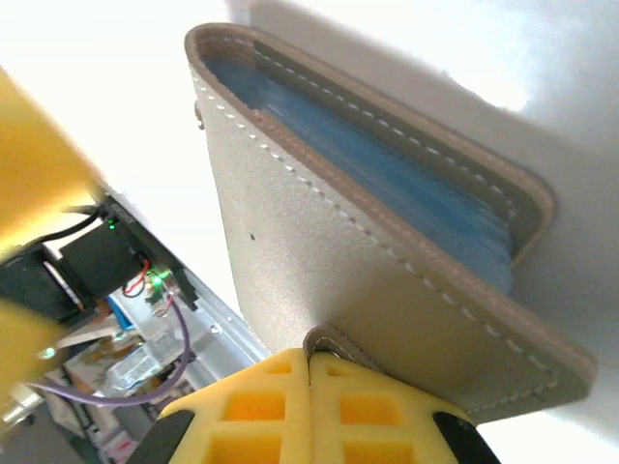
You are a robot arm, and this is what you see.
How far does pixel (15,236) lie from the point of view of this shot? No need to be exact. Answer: I'd estimate 0.07m.
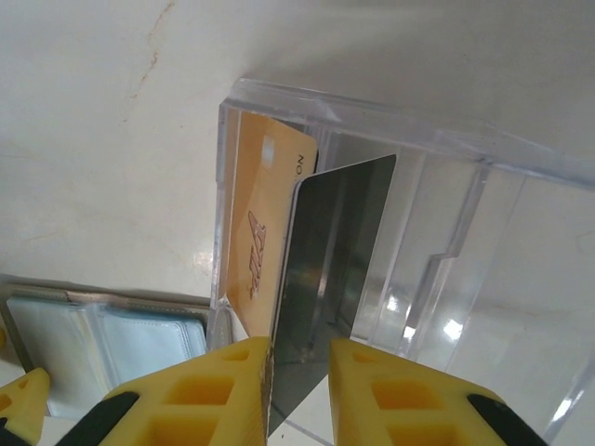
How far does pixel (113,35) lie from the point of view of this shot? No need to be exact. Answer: I'd estimate 0.15m.
